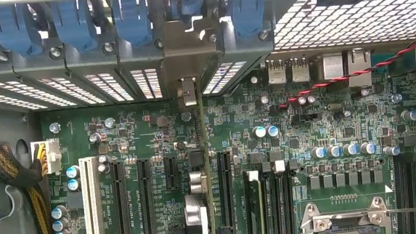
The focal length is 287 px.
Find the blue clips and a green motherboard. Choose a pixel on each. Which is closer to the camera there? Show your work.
Blue clips: pixel (131, 16), depth: about 9.7 cm
Green motherboard: pixel (152, 139), depth: about 22.2 cm
Comparison: 9.7 < 22.2
Answer: blue clips
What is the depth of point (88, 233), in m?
0.208
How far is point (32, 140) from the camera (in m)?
0.215
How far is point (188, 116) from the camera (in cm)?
22.0
